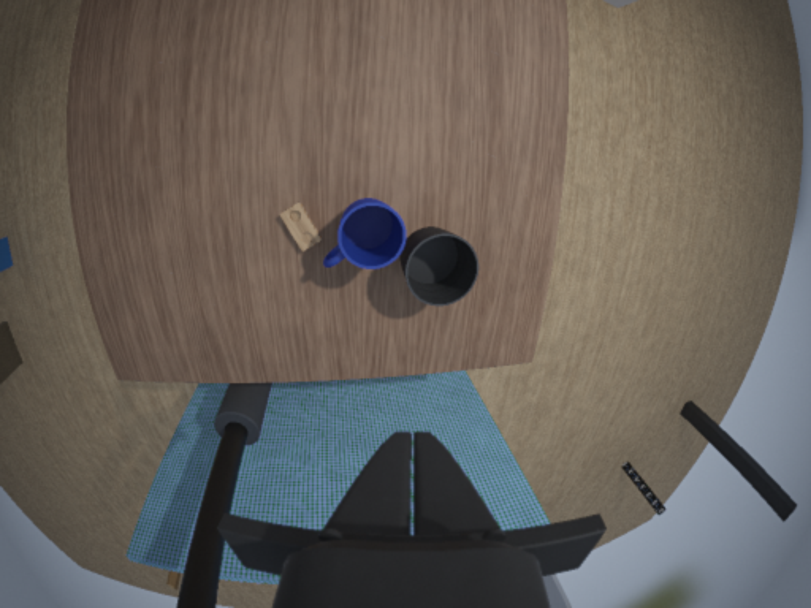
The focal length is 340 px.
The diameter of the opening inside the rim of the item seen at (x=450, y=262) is 9.1 cm.
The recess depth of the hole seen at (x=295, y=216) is 0.6 cm.
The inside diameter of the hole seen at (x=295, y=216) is 1.6 cm.
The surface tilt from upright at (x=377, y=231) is 89°.
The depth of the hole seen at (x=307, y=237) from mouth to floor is 0.4 cm.
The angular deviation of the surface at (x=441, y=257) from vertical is 90°.
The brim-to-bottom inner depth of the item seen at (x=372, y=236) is 7.6 cm.
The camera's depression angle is 64°.
